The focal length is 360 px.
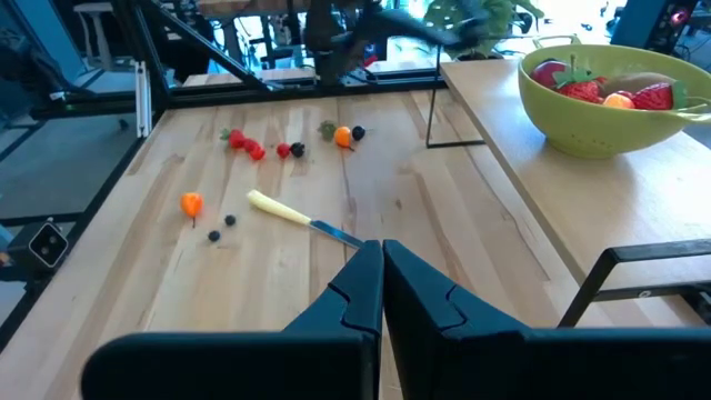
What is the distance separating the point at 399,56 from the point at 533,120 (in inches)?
25.85

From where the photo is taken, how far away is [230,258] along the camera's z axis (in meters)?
0.450

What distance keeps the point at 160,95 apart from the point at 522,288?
0.754m

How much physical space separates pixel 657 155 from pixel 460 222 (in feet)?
0.714

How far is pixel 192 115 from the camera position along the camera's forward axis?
2.459 ft

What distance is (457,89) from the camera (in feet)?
1.516

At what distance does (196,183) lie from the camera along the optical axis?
0.569m

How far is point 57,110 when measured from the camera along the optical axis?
74.6cm

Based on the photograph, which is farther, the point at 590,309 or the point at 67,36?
the point at 67,36

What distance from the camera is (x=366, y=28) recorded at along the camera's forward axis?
314mm

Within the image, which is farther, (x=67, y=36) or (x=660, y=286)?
(x=67, y=36)

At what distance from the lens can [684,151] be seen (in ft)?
1.123

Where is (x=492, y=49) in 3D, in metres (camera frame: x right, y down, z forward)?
(0.247, -0.265, 0.637)

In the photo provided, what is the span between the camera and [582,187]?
308 mm

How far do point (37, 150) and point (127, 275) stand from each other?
85.87 inches

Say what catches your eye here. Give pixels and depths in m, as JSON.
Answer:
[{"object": "bowl", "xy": [606, 111], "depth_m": 0.267}, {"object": "shelf", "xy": [577, 212], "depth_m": 0.284}, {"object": "knife", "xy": [298, 215], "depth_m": 0.495}]

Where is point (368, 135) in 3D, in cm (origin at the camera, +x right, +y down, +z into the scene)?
(2.7, -11.7, 66.2)

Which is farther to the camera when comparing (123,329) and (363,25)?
(123,329)
